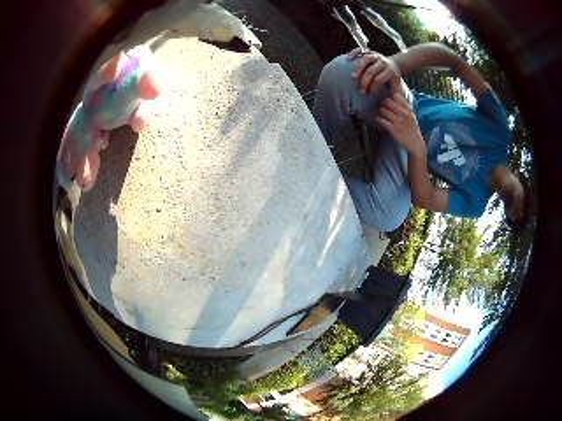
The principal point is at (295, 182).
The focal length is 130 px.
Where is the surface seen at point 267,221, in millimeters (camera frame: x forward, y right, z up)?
(194, -38, -42)

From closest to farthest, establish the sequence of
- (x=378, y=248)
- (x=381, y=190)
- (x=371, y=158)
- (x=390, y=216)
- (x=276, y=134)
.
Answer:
(x=276, y=134) → (x=390, y=216) → (x=381, y=190) → (x=371, y=158) → (x=378, y=248)

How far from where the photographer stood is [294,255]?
0.810 feet

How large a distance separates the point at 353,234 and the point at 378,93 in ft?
1.357

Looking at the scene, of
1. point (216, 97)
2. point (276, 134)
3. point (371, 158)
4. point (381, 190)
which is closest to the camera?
point (216, 97)

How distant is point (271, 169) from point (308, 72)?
964mm

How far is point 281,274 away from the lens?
23.8 cm

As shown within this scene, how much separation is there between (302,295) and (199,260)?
0.301 m

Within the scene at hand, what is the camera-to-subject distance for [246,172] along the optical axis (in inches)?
6.28

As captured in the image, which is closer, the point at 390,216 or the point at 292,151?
the point at 292,151

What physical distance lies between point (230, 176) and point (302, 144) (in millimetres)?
121

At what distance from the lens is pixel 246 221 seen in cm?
17.3

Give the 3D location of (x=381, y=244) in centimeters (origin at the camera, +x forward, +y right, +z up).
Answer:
(262.2, 209.5, -120.2)

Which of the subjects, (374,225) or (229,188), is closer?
(229,188)

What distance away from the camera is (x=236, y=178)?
0.502 feet

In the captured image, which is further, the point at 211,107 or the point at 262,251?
the point at 262,251

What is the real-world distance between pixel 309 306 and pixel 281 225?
355 millimetres

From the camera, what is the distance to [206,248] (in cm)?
14.4

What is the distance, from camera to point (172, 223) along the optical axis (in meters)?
0.114

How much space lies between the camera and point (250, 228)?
0.179 m

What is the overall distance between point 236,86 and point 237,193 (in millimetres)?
134

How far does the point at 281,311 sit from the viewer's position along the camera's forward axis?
27.5 cm

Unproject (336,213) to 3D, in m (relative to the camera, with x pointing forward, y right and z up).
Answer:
(0.308, 0.104, -0.047)
